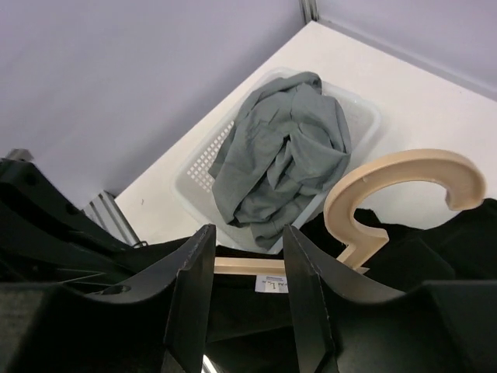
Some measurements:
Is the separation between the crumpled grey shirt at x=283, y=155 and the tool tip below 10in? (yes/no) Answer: No
